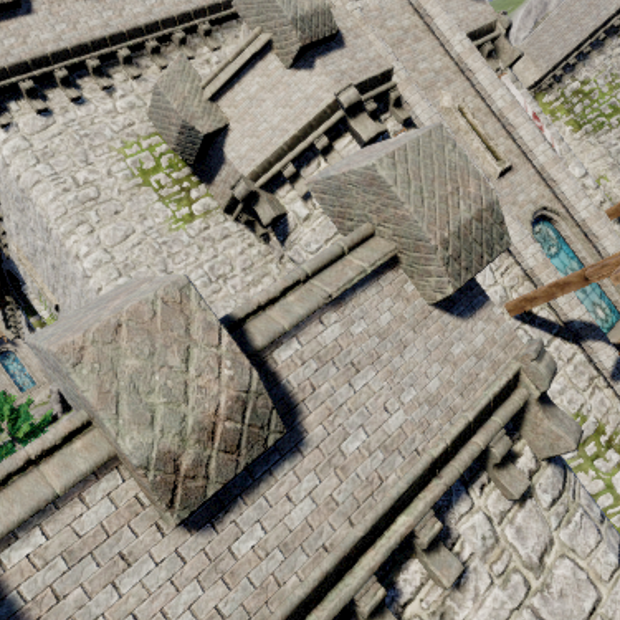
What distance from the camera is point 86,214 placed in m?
13.4

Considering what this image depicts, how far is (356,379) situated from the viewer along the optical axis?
5.88 metres

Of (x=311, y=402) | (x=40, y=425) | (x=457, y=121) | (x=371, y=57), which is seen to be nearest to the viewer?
(x=311, y=402)

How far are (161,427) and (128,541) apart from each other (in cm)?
107

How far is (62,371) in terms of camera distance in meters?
4.33

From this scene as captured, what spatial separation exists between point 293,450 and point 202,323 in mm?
1621

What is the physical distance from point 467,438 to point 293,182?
9254mm

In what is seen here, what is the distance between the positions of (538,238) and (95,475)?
14.2 m

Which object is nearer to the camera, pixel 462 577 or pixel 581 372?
pixel 462 577

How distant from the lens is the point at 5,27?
13717 mm

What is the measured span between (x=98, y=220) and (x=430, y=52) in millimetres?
10493

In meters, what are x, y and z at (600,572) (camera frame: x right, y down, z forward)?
(3.75, 3.45, 7.11)

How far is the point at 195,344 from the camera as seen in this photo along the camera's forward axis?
15.3 feet

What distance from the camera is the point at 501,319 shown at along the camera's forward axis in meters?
7.26

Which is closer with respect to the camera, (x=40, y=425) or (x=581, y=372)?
(x=581, y=372)

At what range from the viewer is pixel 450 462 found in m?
6.24

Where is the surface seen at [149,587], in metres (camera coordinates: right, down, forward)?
(-1.38, 2.38, 4.30)

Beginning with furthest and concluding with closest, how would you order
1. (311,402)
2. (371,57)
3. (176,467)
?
(371,57) → (311,402) → (176,467)

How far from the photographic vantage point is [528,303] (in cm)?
1334

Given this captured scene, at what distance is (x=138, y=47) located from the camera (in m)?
15.6

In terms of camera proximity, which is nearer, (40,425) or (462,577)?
(462,577)

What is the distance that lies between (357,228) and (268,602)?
14.0 feet

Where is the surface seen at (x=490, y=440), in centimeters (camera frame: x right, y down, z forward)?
(213, 159, 651)
